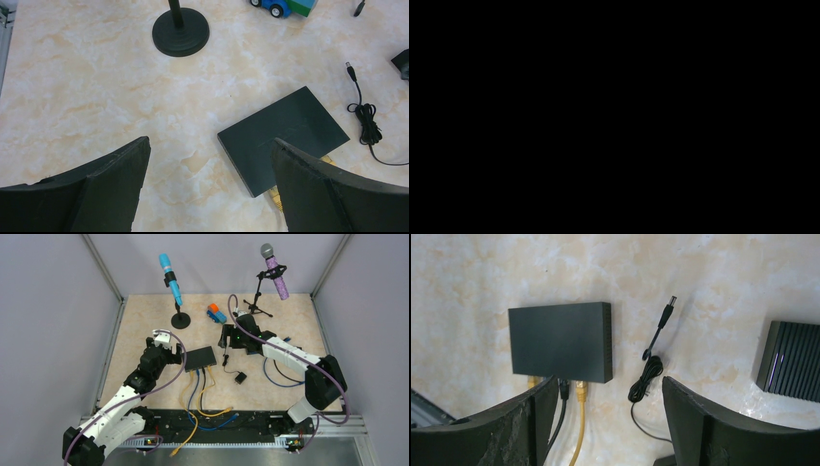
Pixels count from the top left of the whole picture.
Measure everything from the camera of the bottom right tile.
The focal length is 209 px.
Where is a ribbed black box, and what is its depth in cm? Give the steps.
Pixel: (792, 360)
Edge pixels: (787, 396), (795, 323)
Apparent size = √((795 - 787)² + (396 - 323)²) = 73 px
Real size ≈ 6.6 cm
Distance = focal length · real size / apparent size = 209 · 6.6 / 73 = 18.9 cm
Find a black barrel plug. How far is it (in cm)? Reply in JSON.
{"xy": [667, 314], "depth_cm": 22.8}
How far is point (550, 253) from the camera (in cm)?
29.6
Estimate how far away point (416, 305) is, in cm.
45.1
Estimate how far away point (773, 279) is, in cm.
19.8
